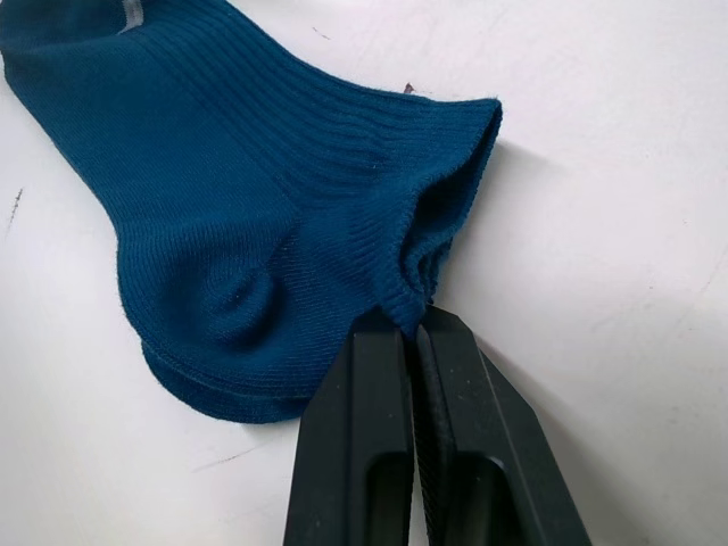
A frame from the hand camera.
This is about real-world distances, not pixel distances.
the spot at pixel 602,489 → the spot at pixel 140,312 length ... 10.1 centimeters.
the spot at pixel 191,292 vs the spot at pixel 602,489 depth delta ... 2.2 centimeters.
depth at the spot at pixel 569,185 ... 10.5 centimeters.
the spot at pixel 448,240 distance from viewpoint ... 9.9 centimeters.
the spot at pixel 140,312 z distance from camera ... 9.9 centimeters.
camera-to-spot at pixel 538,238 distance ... 10.2 centimeters.
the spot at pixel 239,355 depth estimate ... 10.0 centimeters.
